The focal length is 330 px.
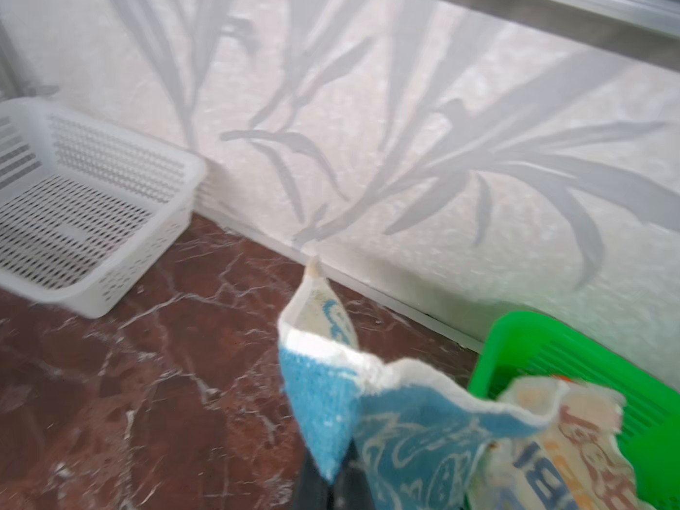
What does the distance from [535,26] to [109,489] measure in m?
0.55

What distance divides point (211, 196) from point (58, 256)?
234 mm

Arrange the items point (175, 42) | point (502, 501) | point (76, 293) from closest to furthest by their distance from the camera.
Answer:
point (76, 293), point (502, 501), point (175, 42)

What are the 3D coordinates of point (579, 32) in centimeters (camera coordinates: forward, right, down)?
(26.8, 18.8, -16.4)

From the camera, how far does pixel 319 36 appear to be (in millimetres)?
349

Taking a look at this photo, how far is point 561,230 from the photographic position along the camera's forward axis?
1.219ft

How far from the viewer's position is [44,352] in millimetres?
372

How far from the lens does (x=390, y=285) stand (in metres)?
0.53

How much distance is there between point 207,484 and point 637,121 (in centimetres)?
50.4

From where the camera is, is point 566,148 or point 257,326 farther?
point 257,326

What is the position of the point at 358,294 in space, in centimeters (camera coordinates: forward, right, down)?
(50.4, 2.7, 5.8)

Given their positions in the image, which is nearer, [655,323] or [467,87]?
[467,87]

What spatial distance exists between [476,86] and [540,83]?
0.05 meters

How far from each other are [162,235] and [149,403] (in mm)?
203

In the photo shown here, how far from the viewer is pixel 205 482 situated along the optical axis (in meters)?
0.33

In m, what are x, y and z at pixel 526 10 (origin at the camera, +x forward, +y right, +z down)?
(0.273, 0.150, -0.185)

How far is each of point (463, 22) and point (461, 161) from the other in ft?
0.41

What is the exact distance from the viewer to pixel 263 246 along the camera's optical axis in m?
0.53

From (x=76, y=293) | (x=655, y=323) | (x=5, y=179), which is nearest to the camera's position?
(x=76, y=293)

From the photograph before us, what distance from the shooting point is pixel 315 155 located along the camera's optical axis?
441 mm

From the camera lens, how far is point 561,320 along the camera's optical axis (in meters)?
0.44

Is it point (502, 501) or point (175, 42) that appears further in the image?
point (175, 42)

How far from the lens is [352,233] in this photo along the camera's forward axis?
49.7cm
